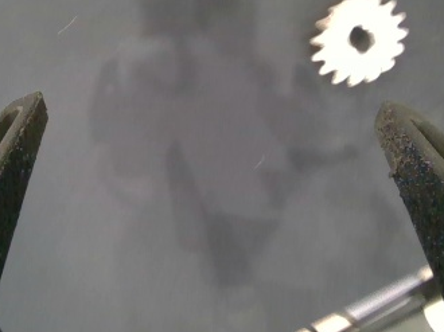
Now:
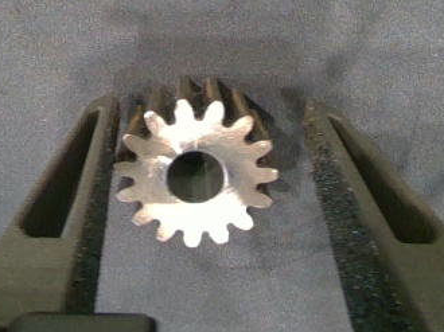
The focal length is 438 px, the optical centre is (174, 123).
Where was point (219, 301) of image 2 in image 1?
[319, 140]
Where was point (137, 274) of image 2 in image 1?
[279, 108]
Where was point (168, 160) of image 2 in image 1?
[354, 24]
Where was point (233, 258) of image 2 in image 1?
[338, 113]
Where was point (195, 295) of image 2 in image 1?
[307, 132]
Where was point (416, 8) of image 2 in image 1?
out of view
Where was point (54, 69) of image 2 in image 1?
out of view
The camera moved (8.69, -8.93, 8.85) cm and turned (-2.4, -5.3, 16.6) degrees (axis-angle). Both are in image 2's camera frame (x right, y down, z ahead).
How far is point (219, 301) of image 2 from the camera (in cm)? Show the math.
Match in image 1: (319, 140)
Lens distortion: small
With the camera's turn undone = (319, 140) rotated by (2.4, 5.3, -16.6) degrees = (361, 72)
Parallax in y = 72 - 301 = -229 px
Pixels from centre = 72 - 123 = -51 px
Depth = (focal length * move down - pixels from centre * move ahead) / parallax = (438 * (-8.93) - (-51) * 8.85) / (-229) = (-3911.34 - (-451.35)) / (-229) = -3459.99 / (-229) = 15.1 cm
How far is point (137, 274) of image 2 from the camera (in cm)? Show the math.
Match in image 1: (279, 108)
Lens distortion: small
With the camera's turn undone = (279, 108) rotated by (2.4, 5.3, -16.6) degrees = (311, 53)
Parallax in y = 53 - 274 = -221 px
Pixels from centre = 53 - 123 = -70 px
Depth = (focal length * move down - pixels from centre * move ahead) / parallax = (438 * (-8.93) - (-70) * 8.85) / (-221) = (-3911.34 - (-619.5)) / (-221) = -3291.84 / (-221) = 14.9 cm
